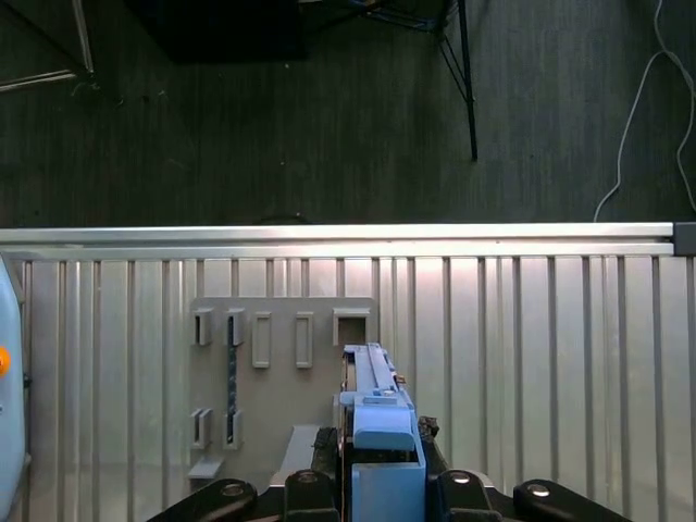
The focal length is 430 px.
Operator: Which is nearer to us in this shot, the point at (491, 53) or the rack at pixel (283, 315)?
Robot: the rack at pixel (283, 315)
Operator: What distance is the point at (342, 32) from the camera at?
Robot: approx. 1.3 m
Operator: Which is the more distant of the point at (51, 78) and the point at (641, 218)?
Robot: the point at (641, 218)
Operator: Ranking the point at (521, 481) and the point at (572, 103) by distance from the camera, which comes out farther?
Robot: the point at (572, 103)
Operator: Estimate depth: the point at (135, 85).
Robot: approx. 1.3 m
